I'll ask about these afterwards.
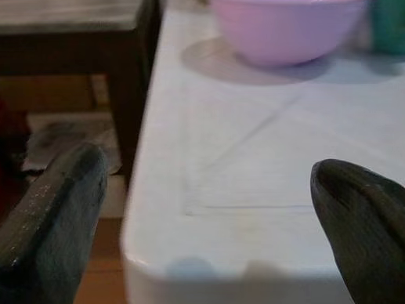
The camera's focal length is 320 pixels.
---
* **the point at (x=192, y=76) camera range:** 0.283 m
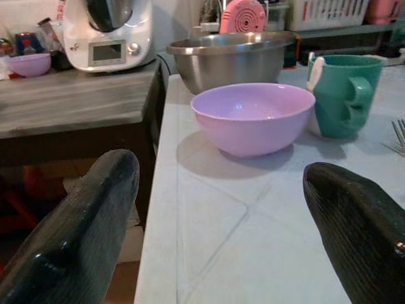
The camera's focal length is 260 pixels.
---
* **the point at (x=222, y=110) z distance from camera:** 0.352 m
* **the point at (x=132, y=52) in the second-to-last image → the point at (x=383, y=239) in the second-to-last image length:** 0.479 m
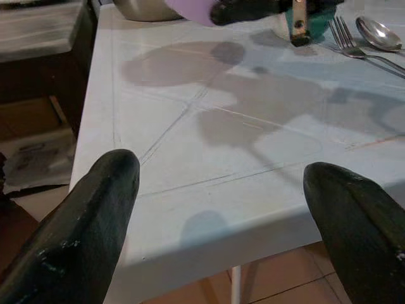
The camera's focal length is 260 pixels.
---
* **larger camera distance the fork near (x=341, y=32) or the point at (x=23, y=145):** The point at (x=23, y=145)
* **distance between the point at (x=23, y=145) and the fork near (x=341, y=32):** 1.103 m
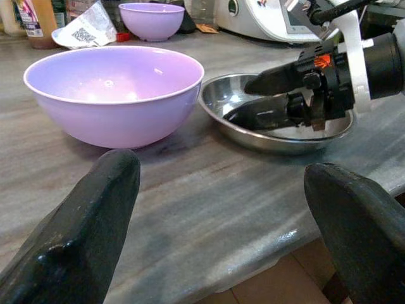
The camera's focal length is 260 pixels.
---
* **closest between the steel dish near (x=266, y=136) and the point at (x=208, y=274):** The point at (x=208, y=274)
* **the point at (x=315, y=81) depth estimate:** 0.196 m
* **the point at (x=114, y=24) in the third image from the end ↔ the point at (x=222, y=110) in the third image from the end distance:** 0.648 m
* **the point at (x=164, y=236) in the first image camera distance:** 0.138 m
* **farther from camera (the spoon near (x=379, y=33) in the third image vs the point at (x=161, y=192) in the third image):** The spoon near (x=379, y=33) in the third image
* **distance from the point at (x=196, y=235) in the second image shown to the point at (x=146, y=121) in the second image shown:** 0.346 m
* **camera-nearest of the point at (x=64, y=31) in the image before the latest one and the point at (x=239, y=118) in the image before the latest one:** The point at (x=239, y=118) in the image before the latest one
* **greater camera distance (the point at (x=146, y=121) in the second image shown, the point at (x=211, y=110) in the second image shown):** The point at (x=146, y=121) in the second image shown
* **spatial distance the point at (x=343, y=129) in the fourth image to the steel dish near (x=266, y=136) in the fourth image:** 0.079 m
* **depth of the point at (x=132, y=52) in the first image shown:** 0.489 m
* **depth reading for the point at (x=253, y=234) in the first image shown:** 0.140 m
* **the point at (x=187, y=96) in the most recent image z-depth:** 0.187 m
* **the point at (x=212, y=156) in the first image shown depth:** 0.186 m
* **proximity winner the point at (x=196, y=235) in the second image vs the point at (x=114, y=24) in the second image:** The point at (x=196, y=235) in the second image
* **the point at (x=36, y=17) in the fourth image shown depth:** 0.428 m
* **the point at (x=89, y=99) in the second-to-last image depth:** 0.244 m
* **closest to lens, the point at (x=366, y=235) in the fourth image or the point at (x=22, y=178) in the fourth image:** The point at (x=366, y=235) in the fourth image
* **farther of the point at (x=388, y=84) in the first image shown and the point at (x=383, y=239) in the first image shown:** The point at (x=388, y=84) in the first image shown
